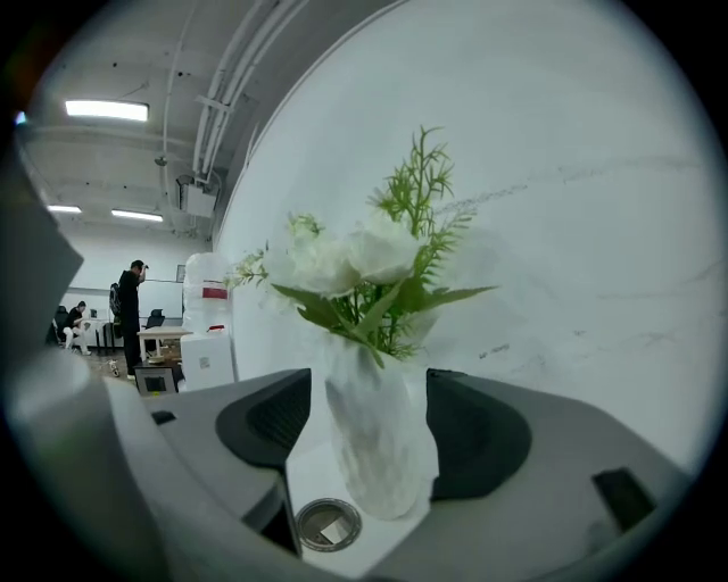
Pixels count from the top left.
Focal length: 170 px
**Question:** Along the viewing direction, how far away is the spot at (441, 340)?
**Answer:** 0.153 m

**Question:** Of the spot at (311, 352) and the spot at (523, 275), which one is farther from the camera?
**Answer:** the spot at (311, 352)

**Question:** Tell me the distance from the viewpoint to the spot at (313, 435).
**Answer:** 0.303 m

